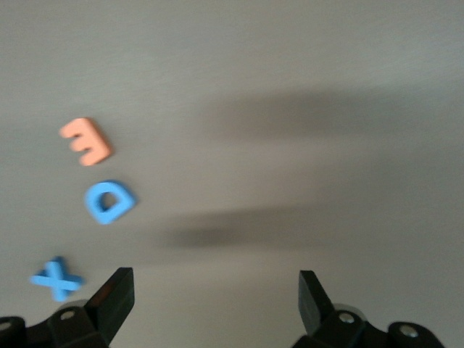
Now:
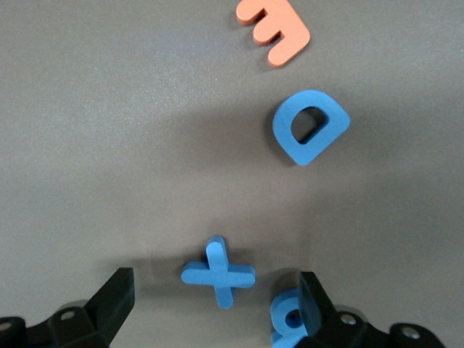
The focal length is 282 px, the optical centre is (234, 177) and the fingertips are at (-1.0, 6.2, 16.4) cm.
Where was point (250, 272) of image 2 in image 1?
[78, 281]
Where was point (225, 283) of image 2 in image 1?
[60, 287]
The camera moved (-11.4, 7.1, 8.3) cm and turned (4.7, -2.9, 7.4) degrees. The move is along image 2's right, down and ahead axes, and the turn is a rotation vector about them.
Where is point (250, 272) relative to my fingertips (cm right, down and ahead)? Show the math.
Same point in image 1: (78, 281)
Lens distortion: small
Without the rotation = (78, 281) rotated by (-4.7, 2.9, -7.4) degrees = (107, 324)
Shift in x = 107 - 250 = -143 px
Pixels from centre = 107 - 234 = -127 px
Depth = (focal length × move right - pixels from centre × move ahead) / shift = (282 × (-11.4) - (-127) × 8.3) / (-143) = (-3214.8 - (-1054.1)) / (-143) = -2160.7 / (-143) = 15.1 cm
Right of the camera = (x - centre x) × depth / focal length = (250 - 234) × 15.1 / 282 = 0.9 cm
Down from the camera = (y - centre y) × depth / focal length = (272 - 177) × 15.1 / 282 = 5.1 cm
From the fingertips = (right, down, depth) - fingertips = (0.9, 5.1, 15.1) - (-1.0, 6.2, 16.4) = (1.9, -1.1, -1.3) cm
Would closing now pinch that exact spot? maybe
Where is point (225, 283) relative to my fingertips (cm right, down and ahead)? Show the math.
Same point in image 1: (60, 287)
Lens distortion: small
Without the rotation = (60, 287) rotated by (-4.7, 2.9, -7.4) degrees = (90, 332)
Shift in x = 90 - 225 = -135 px
Pixels from centre = 90 - 234 = -144 px
Depth = (focal length × move right - pixels from centre × move ahead) / shift = (282 × (-11.4) - (-144) × 8.3) / (-135) = (-3214.8 - (-1195.2)) / (-135) = -2019.6 / (-135) = 15.0 cm
Right of the camera = (x - centre x) × depth / focal length = (225 - 234) × 15.0 / 282 = -0.5 cm
Down from the camera = (y - centre y) × depth / focal length = (283 - 177) × 15.0 / 282 = 5.6 cm
From the fingertips = (right, down, depth) - fingertips = (-0.5, 5.6, 15.0) - (-1.0, 6.2, 16.4) = (0.5, -0.6, -1.4) cm
Would closing now pinch that exact spot? yes
